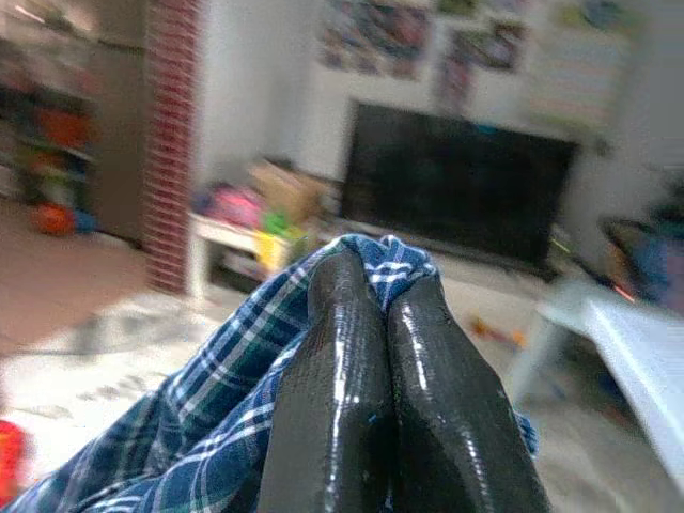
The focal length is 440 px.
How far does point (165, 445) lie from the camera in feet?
0.468

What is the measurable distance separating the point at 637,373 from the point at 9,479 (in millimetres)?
1255

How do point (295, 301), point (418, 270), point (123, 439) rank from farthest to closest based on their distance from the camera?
point (123, 439) > point (295, 301) > point (418, 270)

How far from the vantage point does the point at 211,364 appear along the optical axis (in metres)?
0.133

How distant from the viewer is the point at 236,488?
3.50 inches

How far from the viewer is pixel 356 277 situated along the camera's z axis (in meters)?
0.084

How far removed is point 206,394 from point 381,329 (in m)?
0.084

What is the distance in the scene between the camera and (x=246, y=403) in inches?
4.05

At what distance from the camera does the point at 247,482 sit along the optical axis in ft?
0.291

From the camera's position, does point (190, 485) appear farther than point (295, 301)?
No

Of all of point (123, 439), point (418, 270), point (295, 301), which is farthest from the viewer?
point (123, 439)

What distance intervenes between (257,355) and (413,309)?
69mm

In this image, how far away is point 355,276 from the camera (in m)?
0.084

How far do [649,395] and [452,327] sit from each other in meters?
0.752

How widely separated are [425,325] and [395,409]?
1.4cm

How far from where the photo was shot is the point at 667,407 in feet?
1.961

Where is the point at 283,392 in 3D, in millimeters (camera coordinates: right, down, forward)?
(-9, 20, 64)

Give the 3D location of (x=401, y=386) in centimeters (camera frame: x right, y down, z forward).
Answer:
(0.8, 1.8, 6.1)

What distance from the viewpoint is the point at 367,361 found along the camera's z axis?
0.205 ft

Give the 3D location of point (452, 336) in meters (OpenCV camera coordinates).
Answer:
(0.016, 0.012, 0.067)

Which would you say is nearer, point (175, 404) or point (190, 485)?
point (190, 485)

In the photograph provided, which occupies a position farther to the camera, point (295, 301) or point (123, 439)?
point (123, 439)
